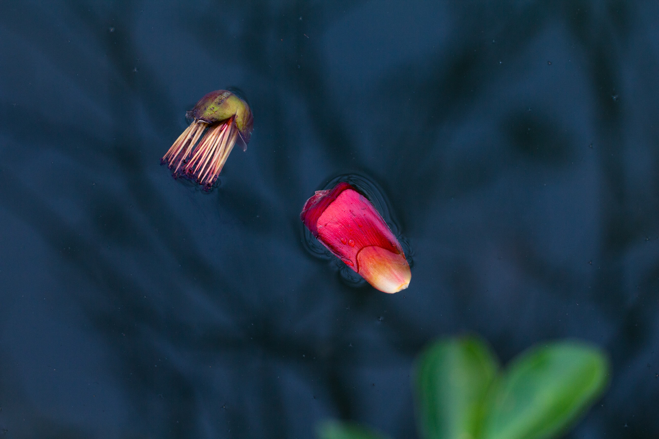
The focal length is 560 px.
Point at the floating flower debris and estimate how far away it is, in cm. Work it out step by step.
Pixel: (358, 237)
Edges: (315, 192), (406, 287)
Size in pixels = √((406 − 315)² + (287 − 192)²) = 132 px
Real size ≈ 5.4 cm
Distance from the camera = focal length × real size / size in pixels = 560 × 5.4 / 132 = 22.9 cm
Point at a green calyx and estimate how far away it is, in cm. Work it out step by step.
Pixel: (225, 111)
Edges: (197, 102), (253, 121)
Size in pixels = √((253 − 197)² + (121 − 102)²) = 59 px
Real size ≈ 2.5 cm
Distance from the camera = focal length × real size / size in pixels = 560 × 2.5 / 59 = 23.7 cm
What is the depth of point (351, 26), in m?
0.250
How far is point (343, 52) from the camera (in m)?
0.250
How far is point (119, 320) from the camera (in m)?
0.258
